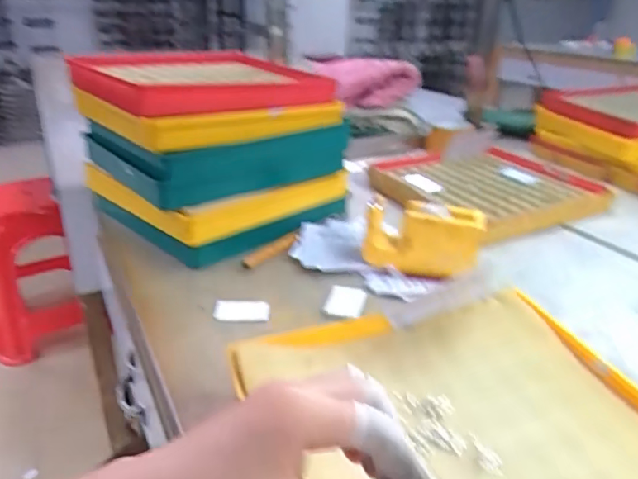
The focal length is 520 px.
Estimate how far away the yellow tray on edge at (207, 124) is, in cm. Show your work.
Opposite edges: (77, 108), (342, 122)
Actual span ≈ 35.0 cm
Span in the image = √((342 - 77)² + (122 - 108)²) = 265 px
Depth = focal length · actual span / span in the image = 520 · 35.0 / 265 = 68.7 cm
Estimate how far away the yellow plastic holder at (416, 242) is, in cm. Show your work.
Opposite edges: (365, 230), (479, 247)
Actual span ≈ 13.3 cm
Span in the image = √((479 - 365)² + (247 - 230)²) = 115 px
Depth = focal length · actual span / span in the image = 520 · 13.3 / 115 = 60.1 cm
